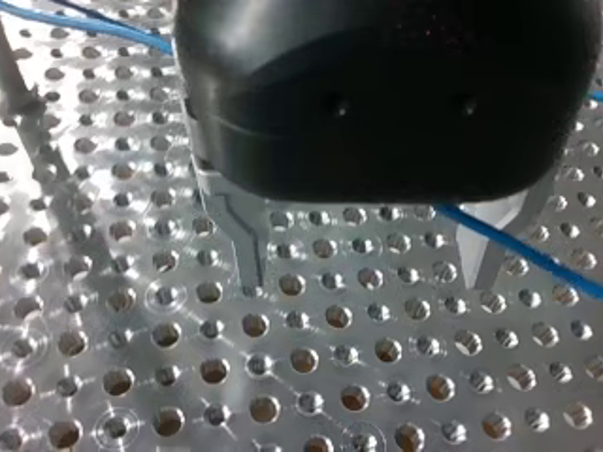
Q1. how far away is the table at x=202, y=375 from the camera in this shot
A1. 18.0 centimeters

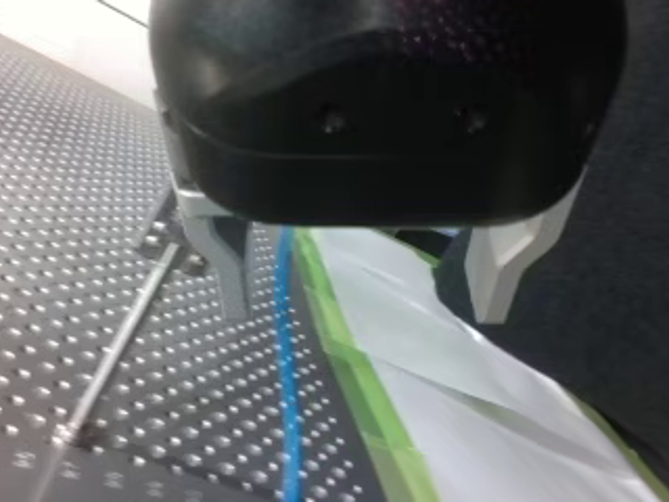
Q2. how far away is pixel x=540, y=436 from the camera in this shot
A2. 65.4 centimeters

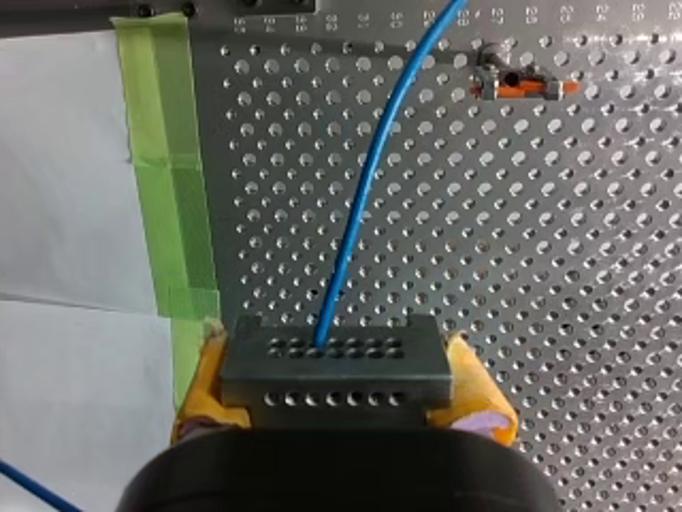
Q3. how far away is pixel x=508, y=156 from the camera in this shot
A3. 42.0 centimeters

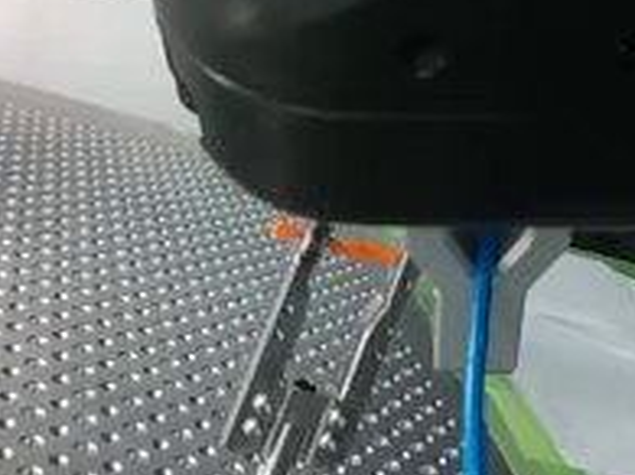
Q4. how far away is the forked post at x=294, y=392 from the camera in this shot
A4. 23.6 centimeters

